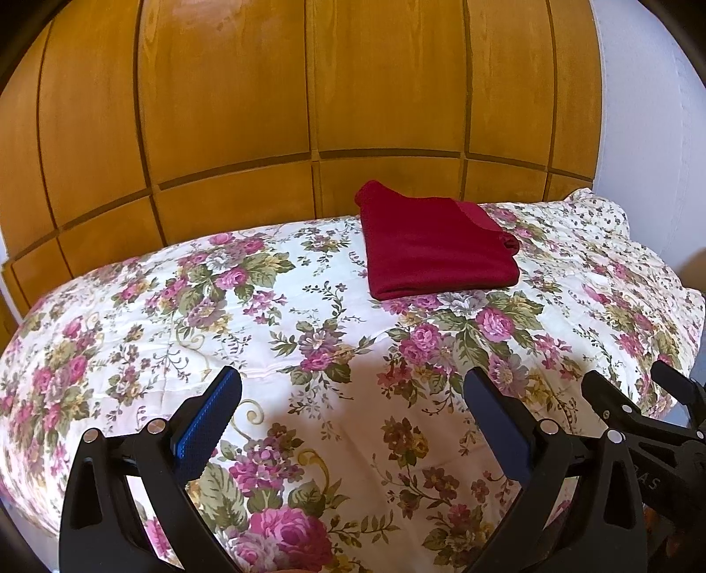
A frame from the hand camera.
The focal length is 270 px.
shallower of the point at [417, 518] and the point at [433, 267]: point at [417, 518]
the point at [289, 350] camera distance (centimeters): 26.9
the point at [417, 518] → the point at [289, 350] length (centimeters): 19.8
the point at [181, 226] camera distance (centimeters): 53.7
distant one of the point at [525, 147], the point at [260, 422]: point at [525, 147]
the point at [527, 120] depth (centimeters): 55.5
